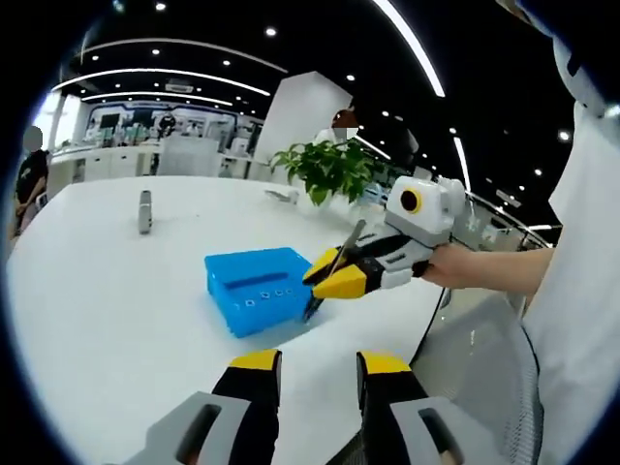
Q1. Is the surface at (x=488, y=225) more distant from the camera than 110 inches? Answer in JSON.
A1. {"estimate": true}

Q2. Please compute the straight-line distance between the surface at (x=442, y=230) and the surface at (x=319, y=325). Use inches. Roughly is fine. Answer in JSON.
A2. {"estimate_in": 9}

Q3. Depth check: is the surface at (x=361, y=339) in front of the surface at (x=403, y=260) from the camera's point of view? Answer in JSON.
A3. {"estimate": false}

